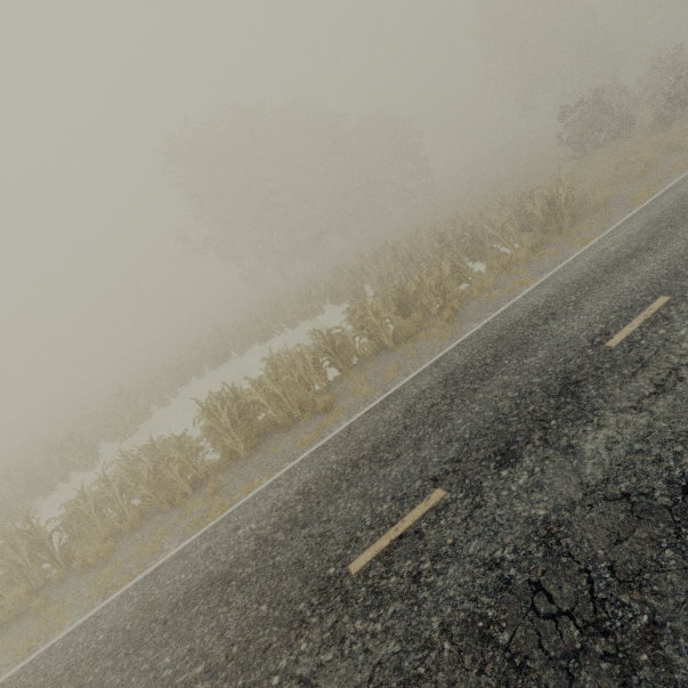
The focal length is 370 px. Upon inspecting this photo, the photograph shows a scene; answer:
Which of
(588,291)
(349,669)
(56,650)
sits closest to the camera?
(349,669)

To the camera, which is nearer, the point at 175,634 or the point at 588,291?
the point at 175,634

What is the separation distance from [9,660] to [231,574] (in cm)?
569

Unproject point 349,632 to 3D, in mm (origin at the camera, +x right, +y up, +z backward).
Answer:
(70, -3487, -4482)

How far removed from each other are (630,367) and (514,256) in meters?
7.60

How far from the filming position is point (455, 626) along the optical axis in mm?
3997

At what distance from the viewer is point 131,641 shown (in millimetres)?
6123

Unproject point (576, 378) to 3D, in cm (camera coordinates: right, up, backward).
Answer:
(402, -58, -629)

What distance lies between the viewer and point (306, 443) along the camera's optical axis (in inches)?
370

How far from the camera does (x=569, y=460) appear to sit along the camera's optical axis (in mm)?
5025

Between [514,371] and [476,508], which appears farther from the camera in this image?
[514,371]

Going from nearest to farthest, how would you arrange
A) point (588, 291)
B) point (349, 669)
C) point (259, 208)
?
point (349, 669) < point (588, 291) < point (259, 208)

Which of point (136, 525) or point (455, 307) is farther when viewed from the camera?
point (455, 307)

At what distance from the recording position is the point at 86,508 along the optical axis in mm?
10632

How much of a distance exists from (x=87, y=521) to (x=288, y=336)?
46.5ft

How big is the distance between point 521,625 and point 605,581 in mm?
956

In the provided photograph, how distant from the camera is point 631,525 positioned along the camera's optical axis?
4020 mm

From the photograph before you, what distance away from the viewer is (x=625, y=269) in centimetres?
860

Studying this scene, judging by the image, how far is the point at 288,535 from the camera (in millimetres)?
6449

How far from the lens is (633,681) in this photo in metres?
3.07
